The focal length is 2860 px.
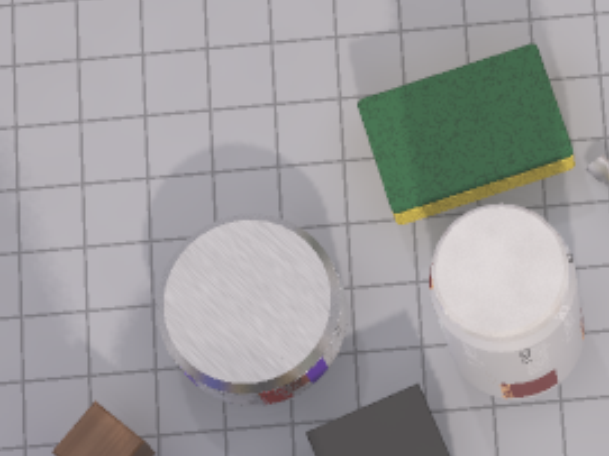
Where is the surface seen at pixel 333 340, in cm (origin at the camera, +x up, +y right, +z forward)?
(-5.1, 1.3, 131.3)

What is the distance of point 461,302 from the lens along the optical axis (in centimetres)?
120.8

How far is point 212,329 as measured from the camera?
4.308ft

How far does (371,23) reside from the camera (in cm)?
138.0

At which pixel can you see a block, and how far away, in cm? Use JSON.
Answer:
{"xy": [380, 454], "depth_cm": 128.8}

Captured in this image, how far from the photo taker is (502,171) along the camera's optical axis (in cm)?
132.3

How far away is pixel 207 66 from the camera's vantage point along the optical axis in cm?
138.4

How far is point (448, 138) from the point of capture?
52.41 inches

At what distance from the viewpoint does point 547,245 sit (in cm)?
121.0

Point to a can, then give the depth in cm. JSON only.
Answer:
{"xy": [252, 308], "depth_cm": 131.3}

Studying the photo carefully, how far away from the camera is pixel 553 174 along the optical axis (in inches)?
52.90

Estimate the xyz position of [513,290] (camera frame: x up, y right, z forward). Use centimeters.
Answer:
(-2.7, 8.8, 120.7)
